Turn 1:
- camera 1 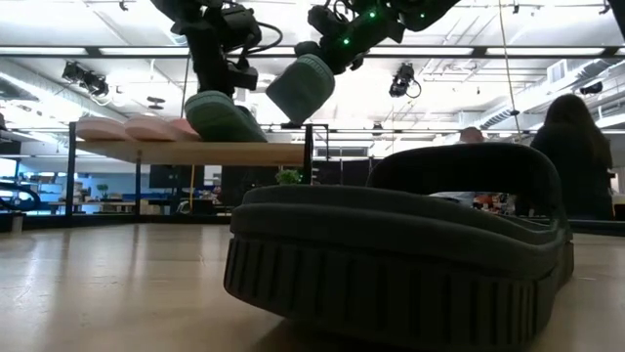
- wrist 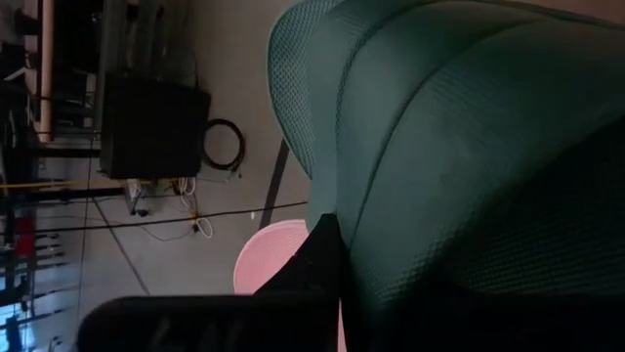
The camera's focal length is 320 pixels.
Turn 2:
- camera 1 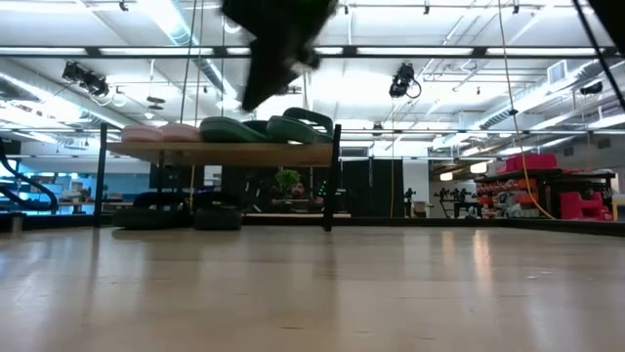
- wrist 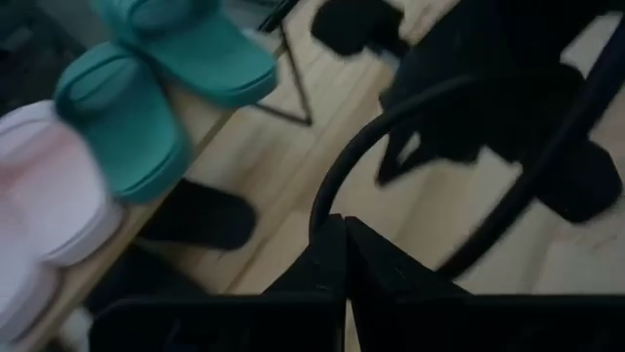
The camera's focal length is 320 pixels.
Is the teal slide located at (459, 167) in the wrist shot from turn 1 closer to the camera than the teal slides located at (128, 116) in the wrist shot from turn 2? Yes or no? yes
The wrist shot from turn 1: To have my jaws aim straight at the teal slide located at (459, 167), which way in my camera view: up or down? up
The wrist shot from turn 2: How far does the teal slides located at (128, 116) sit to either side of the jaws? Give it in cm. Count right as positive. -19.5
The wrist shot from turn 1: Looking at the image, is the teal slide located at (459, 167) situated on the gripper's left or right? right
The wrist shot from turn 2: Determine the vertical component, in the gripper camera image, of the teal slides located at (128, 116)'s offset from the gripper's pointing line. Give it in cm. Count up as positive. +0.7
